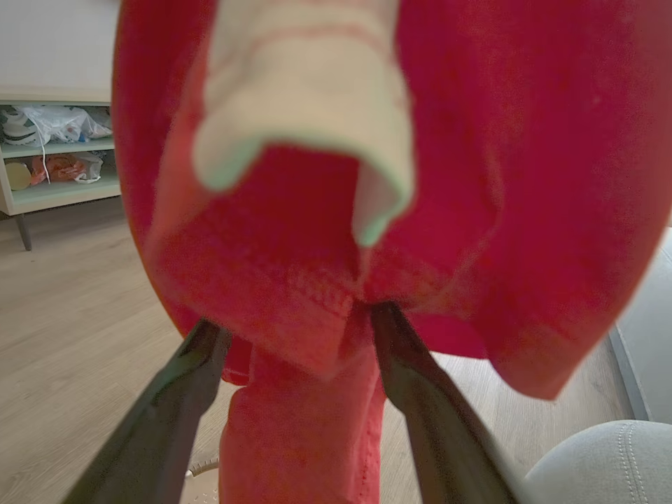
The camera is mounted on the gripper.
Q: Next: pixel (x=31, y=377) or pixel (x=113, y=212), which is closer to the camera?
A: Pixel (x=31, y=377).
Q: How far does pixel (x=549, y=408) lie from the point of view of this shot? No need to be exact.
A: 90 cm.
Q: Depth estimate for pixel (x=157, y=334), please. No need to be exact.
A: 88 cm.
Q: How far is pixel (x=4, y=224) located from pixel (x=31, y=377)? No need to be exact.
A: 103 cm.
